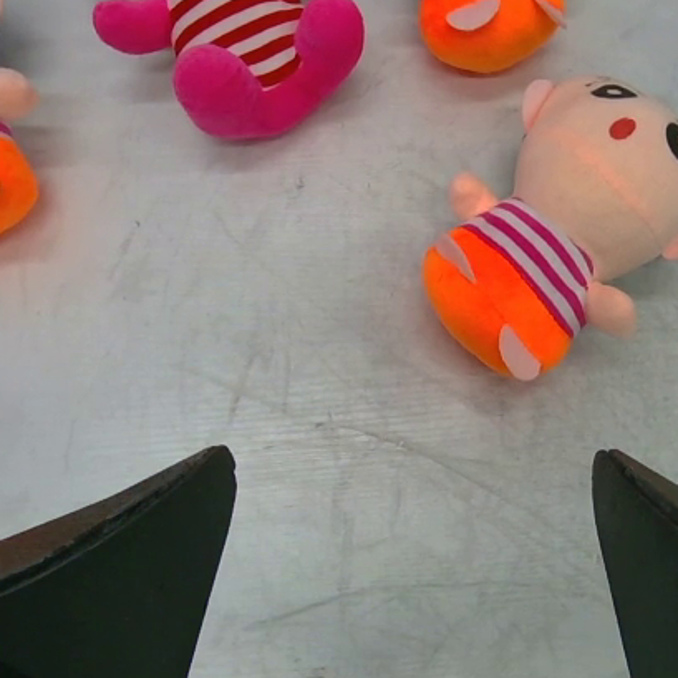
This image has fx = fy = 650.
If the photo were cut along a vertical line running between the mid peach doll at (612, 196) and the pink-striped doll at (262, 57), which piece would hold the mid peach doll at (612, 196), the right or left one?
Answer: right
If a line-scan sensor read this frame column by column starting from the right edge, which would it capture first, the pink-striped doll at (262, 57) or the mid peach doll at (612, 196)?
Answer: the mid peach doll
